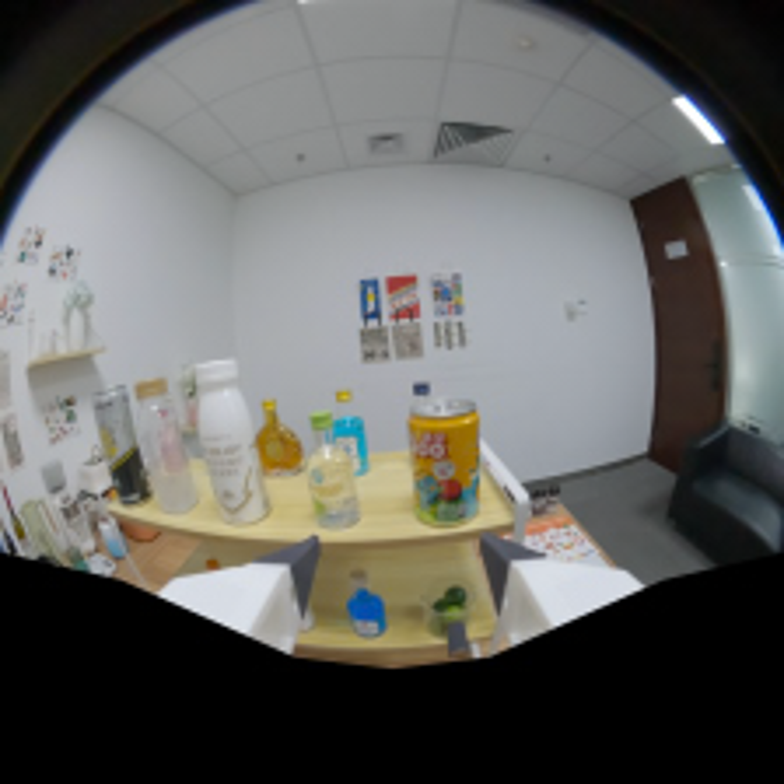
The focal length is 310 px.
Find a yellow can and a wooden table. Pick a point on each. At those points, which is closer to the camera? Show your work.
Yellow can: pixel (446, 463), depth ~ 21.4 cm
Wooden table: pixel (376, 519), depth ~ 24.8 cm
Depths: 21.4 < 24.8
Answer: yellow can
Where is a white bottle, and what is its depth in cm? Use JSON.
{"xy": [229, 446], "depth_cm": 22.7}
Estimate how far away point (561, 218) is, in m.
1.83
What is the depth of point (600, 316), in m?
1.97
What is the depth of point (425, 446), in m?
0.22
